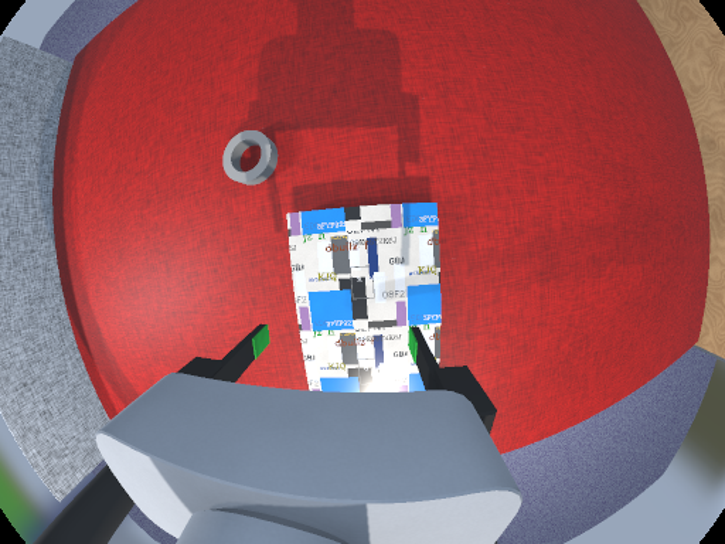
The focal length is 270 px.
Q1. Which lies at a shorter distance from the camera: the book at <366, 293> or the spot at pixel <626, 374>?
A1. the book at <366, 293>

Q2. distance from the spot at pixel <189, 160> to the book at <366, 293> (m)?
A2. 0.238m

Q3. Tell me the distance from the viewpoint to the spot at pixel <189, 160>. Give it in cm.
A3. 23.5cm

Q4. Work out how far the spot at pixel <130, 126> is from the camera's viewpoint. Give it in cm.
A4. 22.8cm

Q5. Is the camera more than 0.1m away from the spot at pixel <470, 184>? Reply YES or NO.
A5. YES

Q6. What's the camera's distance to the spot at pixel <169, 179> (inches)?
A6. 9.4in

